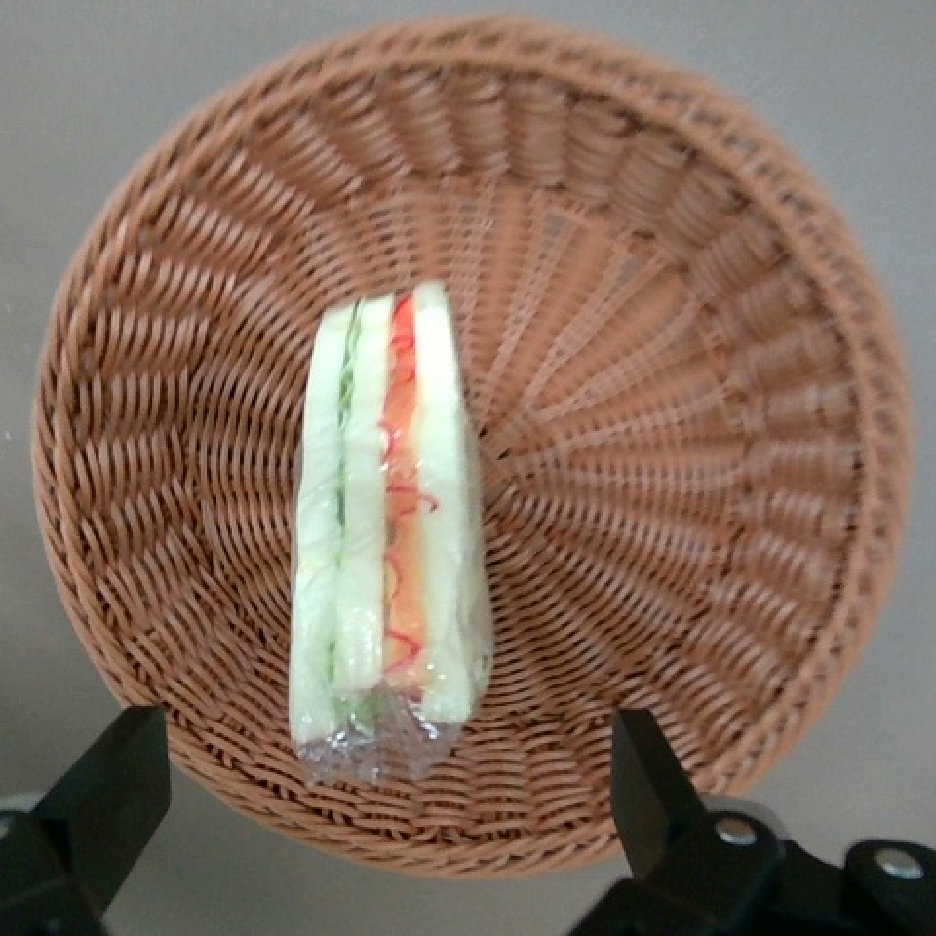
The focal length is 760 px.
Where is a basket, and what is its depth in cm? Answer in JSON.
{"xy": [701, 488], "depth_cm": 28.8}
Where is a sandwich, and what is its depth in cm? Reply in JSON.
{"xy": [387, 556], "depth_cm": 20.8}
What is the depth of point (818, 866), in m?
0.10
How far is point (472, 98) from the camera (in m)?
0.24
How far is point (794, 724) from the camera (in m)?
0.26
